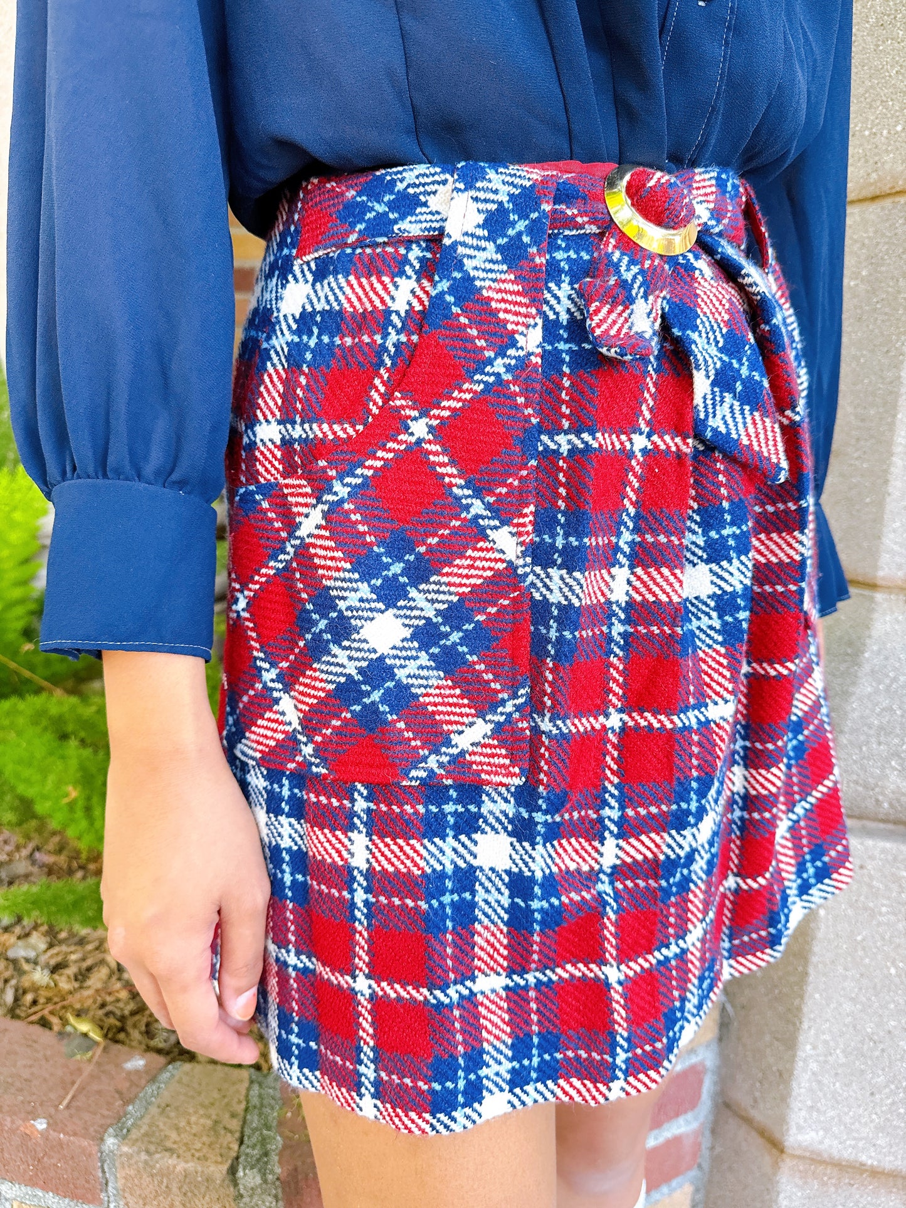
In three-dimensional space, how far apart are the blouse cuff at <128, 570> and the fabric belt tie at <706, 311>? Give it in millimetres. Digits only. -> 295
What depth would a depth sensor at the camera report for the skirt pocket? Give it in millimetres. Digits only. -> 459
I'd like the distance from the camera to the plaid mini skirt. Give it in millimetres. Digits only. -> 465
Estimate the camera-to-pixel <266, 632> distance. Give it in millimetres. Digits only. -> 489
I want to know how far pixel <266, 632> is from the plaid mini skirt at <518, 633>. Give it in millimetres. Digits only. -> 118
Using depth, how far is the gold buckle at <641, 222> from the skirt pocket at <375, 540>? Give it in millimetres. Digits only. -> 192
